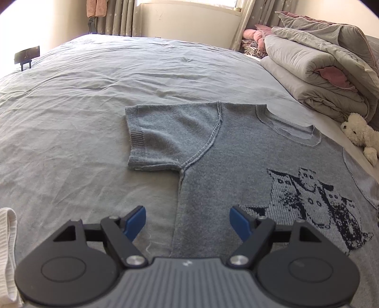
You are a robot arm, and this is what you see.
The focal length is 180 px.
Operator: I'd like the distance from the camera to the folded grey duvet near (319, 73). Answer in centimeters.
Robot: I'd say 46.4 cm.
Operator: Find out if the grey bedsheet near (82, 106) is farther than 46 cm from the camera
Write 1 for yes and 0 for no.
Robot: 0
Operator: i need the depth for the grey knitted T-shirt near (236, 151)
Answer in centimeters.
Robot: Its depth is about 26.2 cm.
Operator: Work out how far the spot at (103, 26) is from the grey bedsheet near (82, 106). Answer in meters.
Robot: Close to 2.450 m.
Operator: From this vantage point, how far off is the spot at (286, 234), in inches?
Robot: Somewhere near 3.4 in.
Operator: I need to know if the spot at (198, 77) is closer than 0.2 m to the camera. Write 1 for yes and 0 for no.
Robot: 0
